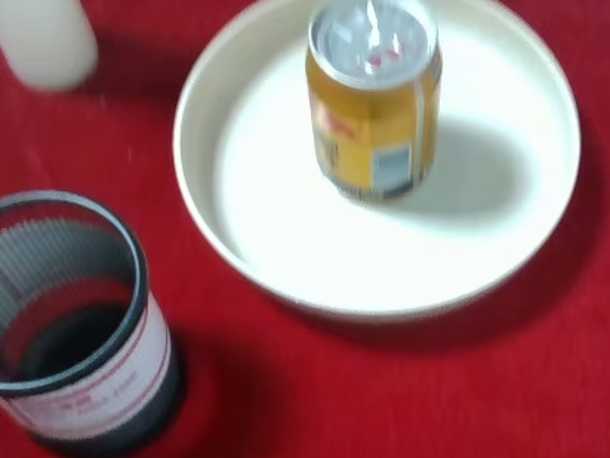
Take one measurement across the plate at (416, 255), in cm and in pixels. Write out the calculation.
Real size ≈ 20.8 cm
Edges: (173, 147), (579, 147)
Apparent size = 579 − 173 = 406 px
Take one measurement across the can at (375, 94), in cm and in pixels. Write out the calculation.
Real size ≈ 6.1 cm
Edges: (310, 94), (438, 94)
Apparent size = 438 − 310 = 128 px
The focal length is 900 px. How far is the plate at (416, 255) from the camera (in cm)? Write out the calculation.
Depth = focal length × real size ÷ apparent size = 900 × 20.8 ÷ 406 = 46.1 cm
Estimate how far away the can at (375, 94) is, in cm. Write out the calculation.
Depth = focal length × real size ÷ apparent size = 900 × 6.1 ÷ 128 = 42.9 cm
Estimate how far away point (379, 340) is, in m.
0.453
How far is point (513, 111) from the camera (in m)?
0.507
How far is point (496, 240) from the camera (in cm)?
47.1
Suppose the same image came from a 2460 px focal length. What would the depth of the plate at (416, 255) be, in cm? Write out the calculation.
Depth = focal length × real size ÷ apparent size = 2460 × 20.8 ÷ 406 = 126.0 cm
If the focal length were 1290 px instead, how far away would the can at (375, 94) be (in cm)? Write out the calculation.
Depth = focal length × real size ÷ apparent size = 1290 × 6.1 ÷ 128 = 61.5 cm
